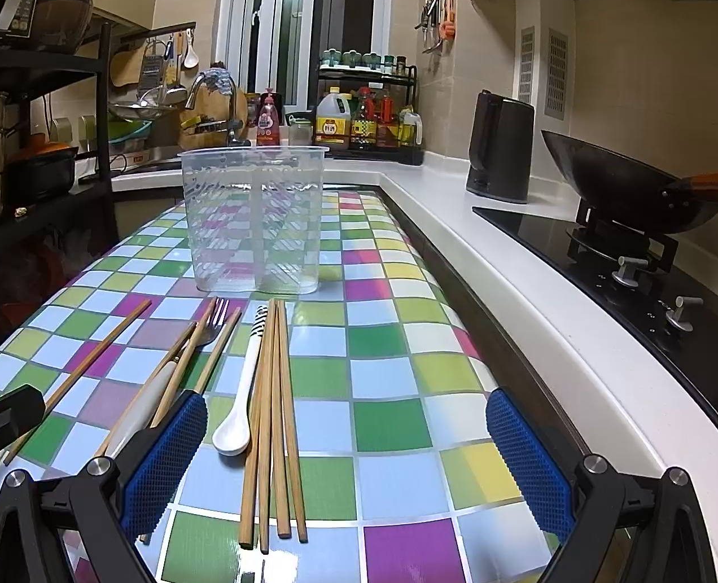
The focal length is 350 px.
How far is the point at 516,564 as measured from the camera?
4.85 inches

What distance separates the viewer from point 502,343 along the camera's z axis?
0.313 metres

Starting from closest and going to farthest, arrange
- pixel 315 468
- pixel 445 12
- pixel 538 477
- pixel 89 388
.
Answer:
pixel 538 477, pixel 315 468, pixel 89 388, pixel 445 12

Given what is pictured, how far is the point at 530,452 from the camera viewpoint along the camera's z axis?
0.080m

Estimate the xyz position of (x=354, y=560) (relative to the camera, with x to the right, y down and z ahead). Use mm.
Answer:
(-1, 133, 134)

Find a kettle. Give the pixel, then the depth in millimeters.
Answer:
[501,146], 682 millimeters

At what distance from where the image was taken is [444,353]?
28.7 centimetres

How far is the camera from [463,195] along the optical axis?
28.55 inches

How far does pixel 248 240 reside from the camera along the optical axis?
34.8 centimetres

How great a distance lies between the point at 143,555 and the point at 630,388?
309 millimetres

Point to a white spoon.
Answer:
(241, 397)

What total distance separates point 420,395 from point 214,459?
5.87 inches

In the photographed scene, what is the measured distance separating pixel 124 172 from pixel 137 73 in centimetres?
52.5

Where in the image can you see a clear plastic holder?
(253, 219)

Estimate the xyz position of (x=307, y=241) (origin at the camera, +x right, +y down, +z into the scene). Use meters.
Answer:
(-0.054, -0.052, 0.358)

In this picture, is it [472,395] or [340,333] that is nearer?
[472,395]

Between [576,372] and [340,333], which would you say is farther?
[340,333]

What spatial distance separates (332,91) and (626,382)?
1.328 metres

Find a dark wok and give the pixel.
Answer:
(634,183)

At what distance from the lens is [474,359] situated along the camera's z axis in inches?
11.38

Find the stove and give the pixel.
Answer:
(600, 245)

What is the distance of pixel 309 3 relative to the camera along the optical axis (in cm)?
116.8
